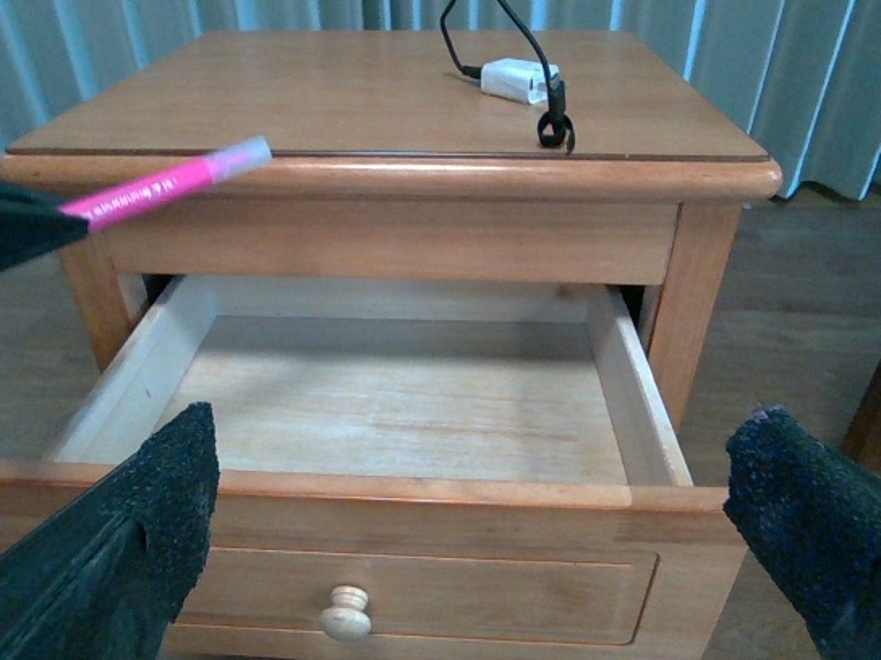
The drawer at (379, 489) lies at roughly 28.6 cm from the camera.
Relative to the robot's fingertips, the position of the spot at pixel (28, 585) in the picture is lower.
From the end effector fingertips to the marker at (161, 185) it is 19.2 cm.
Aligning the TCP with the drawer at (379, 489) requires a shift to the left.
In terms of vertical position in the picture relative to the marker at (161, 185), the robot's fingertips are further down.
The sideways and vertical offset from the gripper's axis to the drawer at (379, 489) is 2.4 cm left and 15.5 cm down.
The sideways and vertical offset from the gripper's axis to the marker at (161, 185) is 10.7 cm left and 2.3 cm down.
